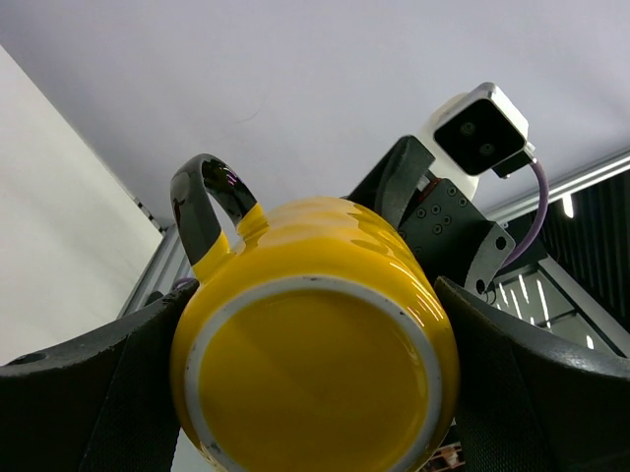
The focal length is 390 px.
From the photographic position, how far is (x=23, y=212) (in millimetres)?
449

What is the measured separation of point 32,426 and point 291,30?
65.6 centimetres

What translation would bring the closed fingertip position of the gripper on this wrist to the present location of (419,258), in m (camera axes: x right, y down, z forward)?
(0.061, -0.006, 0.082)

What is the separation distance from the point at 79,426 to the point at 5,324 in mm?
406

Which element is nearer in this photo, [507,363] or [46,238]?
[507,363]

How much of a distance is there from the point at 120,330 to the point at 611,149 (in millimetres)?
952

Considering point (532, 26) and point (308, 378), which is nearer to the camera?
point (308, 378)

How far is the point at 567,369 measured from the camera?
0.208ft

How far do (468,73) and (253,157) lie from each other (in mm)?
409

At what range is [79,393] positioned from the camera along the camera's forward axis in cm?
7.3

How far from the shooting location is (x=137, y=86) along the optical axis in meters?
0.634

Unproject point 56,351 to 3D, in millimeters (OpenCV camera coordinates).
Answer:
(-57, 25, 83)

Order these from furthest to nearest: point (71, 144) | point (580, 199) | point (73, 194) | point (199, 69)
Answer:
point (580, 199) → point (199, 69) → point (71, 144) → point (73, 194)

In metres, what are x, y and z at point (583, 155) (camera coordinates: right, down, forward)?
(0.531, -0.166, 0.773)

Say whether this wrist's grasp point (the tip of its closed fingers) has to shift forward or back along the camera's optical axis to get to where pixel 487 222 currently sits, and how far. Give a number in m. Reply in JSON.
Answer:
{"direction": "forward", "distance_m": 0.082}

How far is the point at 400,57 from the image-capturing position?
645 mm

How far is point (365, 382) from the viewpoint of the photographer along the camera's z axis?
0.320 ft

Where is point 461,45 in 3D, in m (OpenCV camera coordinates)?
(0.235, -0.323, 0.642)

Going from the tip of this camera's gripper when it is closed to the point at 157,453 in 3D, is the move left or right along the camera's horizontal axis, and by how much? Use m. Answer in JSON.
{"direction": "left", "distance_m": 0.043}

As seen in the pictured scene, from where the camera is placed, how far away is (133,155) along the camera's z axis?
2.276 ft

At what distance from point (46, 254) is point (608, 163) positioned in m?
0.980

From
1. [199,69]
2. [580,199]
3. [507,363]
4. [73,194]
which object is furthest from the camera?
[580,199]

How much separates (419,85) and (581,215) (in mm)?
4079

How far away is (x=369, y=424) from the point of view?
99 millimetres

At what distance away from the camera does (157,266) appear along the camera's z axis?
64.3 centimetres

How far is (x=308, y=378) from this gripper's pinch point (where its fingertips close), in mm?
54

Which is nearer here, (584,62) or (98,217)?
(98,217)
